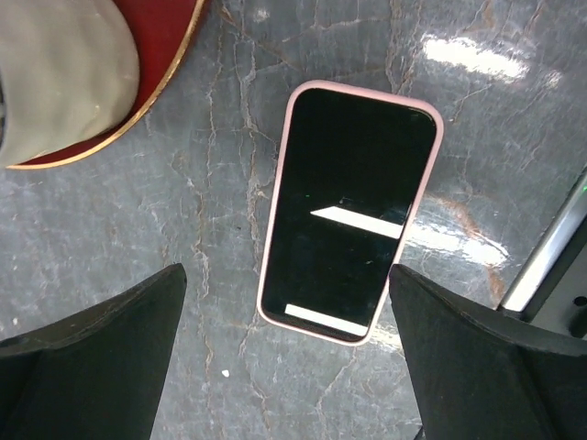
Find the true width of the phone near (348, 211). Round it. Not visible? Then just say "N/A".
Probably around 3 in.
